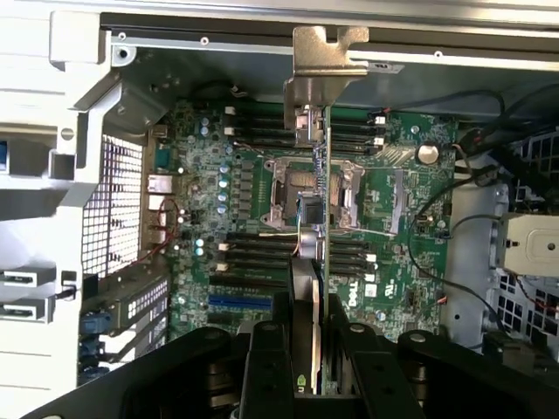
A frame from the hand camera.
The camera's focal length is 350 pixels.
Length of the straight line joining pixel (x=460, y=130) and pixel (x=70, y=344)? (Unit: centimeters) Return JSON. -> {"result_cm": 37.9}
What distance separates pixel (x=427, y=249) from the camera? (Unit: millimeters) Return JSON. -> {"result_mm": 350}
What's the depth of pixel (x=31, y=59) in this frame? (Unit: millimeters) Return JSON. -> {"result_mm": 376}
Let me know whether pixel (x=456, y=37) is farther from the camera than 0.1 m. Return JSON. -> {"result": true}
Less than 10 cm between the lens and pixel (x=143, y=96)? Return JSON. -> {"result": false}
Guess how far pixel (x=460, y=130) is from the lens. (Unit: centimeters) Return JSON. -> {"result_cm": 34.4}
